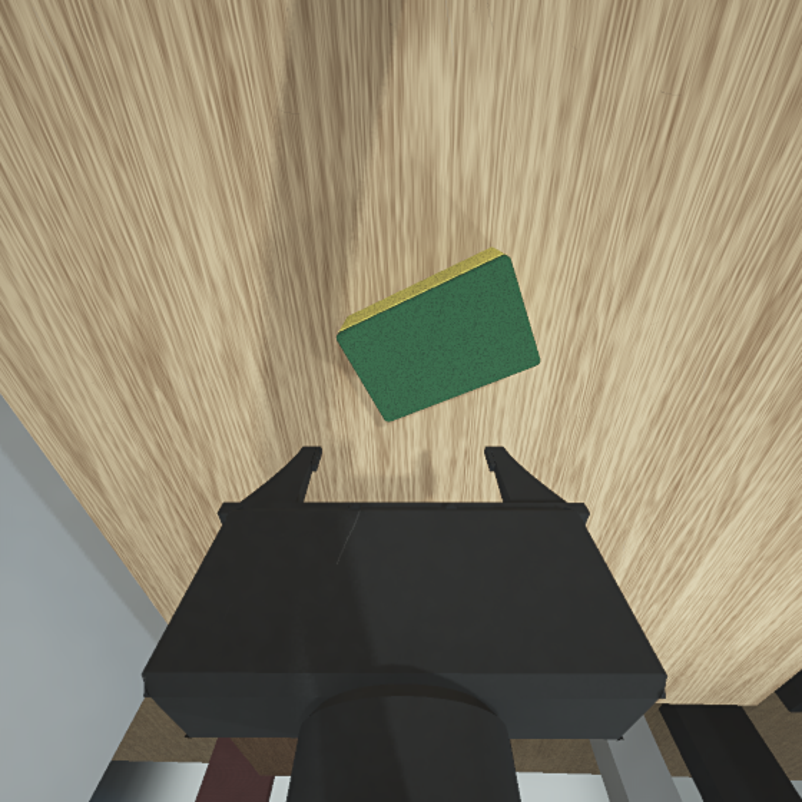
How far off is the sponge from the fingertips in each gripper direction? Answer: right: 24 millimeters, up: 31 millimeters, forward: 72 millimeters
How far off is the surface at (305, 238) from the fingertips in each gripper direction? Answer: left: 64 millimeters, up: 82 millimeters, forward: 116 millimeters
How far off is the surface at (26, 265) from the fingertips in each gripper direction? Answer: left: 263 millimeters, up: 65 millimeters, forward: 120 millimeters
How far off is the surface at (118, 327) from the fingertips in each gripper direction? Answer: left: 217 millimeters, up: 21 millimeters, forward: 118 millimeters
